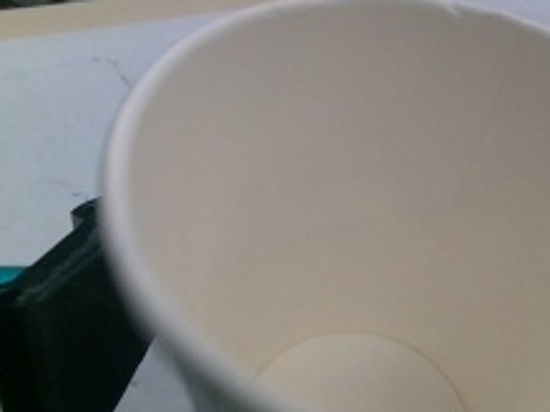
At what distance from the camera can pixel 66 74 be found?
24.4 cm

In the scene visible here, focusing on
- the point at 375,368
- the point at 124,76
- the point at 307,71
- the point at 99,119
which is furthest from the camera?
the point at 124,76

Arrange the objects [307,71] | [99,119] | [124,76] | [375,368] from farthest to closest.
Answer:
1. [124,76]
2. [99,119]
3. [375,368]
4. [307,71]

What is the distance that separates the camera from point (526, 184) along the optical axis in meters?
0.091

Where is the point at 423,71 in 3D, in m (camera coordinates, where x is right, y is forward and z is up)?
(0.025, 0.091, 0.023)

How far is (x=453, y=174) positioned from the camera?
0.098 m

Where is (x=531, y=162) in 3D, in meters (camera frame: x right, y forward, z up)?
(0.044, 0.089, 0.008)

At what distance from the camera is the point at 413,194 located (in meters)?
0.103

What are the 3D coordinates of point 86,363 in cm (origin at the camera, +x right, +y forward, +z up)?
(-2.4, 7.3, -2.0)

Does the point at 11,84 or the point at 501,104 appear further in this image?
the point at 11,84

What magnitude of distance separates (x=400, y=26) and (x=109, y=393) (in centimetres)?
7.2

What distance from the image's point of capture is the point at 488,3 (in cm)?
32.8

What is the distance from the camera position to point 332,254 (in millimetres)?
113

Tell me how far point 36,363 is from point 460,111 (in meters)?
0.074

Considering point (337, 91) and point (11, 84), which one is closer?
point (337, 91)

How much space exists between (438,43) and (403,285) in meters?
0.052

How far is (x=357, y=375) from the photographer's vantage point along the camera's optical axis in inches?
4.92

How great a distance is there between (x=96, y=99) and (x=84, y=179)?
0.051 metres

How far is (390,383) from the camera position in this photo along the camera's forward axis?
0.404ft

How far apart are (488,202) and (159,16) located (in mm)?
263

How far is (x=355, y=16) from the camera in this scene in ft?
0.286

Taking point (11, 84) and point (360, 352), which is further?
point (11, 84)

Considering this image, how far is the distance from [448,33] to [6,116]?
0.185 metres
